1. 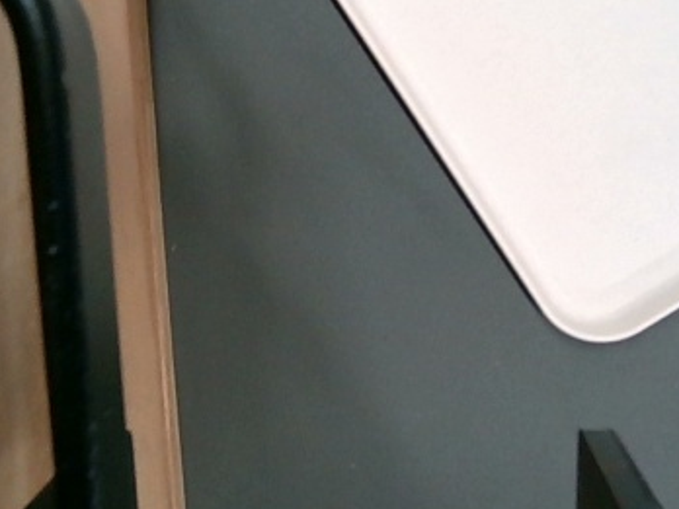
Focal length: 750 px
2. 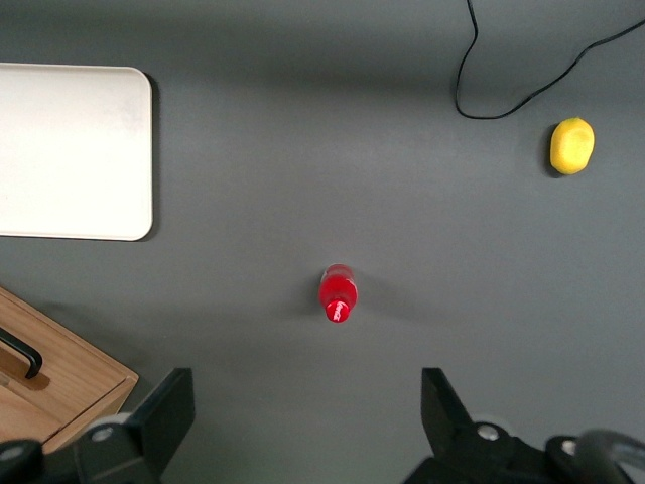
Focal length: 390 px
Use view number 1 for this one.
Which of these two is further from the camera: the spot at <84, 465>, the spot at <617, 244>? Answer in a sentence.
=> When the spot at <84, 465> and the spot at <617, 244> are compared by camera distance, the farther is the spot at <617, 244>.
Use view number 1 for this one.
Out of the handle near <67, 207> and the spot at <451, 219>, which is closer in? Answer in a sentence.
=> Checking the handle near <67, 207> against the spot at <451, 219>, the one with less depth is the handle near <67, 207>.
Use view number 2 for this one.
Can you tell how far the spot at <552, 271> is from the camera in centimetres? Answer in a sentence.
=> The camera is separated from the spot at <552, 271> by 62.1 centimeters.
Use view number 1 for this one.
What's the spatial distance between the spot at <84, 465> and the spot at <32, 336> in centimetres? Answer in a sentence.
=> The estimated distance from the spot at <32, 336> to the spot at <84, 465> is 5.7 centimeters.
